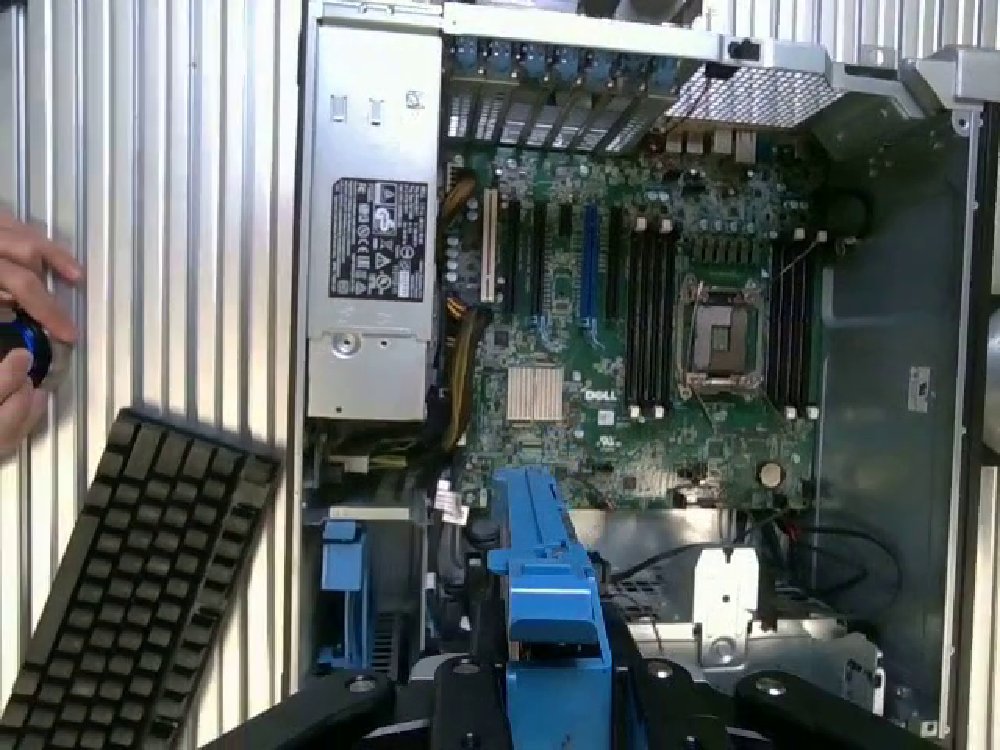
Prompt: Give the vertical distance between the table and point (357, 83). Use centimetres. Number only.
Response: 16.9

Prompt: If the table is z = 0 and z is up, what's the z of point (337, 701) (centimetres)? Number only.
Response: 41.3

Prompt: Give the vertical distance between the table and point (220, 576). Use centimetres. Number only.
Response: 3.0

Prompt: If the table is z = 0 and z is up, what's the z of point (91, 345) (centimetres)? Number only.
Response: 0.0

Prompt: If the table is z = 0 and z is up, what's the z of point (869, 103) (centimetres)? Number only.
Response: 13.9

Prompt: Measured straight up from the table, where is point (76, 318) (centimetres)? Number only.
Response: 0.0

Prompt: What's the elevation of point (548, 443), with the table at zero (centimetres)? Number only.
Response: 1.6

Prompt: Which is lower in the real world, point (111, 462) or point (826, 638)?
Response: point (111, 462)

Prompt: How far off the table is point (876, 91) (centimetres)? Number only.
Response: 15.1

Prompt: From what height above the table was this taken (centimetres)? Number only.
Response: 50.3

